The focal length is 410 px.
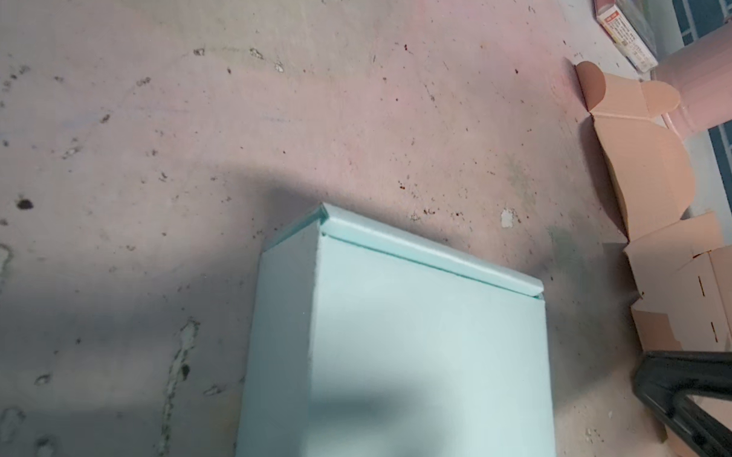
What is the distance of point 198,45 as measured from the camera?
0.493 feet

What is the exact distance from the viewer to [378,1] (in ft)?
0.698

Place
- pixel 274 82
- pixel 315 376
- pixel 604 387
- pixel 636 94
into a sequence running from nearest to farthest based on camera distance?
pixel 315 376, pixel 274 82, pixel 604 387, pixel 636 94

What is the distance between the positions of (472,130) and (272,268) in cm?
15.0

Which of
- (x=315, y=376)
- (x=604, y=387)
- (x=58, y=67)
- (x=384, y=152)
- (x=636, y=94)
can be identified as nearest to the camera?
(x=315, y=376)

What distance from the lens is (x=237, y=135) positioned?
0.149 m

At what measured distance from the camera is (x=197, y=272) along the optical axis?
0.422 ft

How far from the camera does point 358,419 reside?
98 millimetres

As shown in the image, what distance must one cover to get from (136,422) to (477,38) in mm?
255

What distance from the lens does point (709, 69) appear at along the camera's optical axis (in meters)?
0.417

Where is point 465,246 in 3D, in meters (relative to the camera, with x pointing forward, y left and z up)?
(0.203, -0.050, -0.009)

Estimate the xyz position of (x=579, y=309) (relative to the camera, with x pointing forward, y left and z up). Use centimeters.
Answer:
(25.2, -13.8, -5.0)

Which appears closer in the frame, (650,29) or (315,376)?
(315,376)

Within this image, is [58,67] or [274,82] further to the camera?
[274,82]

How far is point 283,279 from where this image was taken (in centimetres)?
12.1

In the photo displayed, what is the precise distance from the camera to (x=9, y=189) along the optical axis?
0.110 m

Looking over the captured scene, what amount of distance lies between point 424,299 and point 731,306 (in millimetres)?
491

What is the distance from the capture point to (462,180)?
215mm

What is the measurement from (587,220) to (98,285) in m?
0.292

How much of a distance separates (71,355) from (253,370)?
46mm

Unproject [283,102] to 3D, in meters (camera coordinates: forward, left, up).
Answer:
(0.164, 0.032, 0.045)

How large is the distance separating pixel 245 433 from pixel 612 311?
0.265 metres

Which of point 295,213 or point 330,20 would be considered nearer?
point 295,213
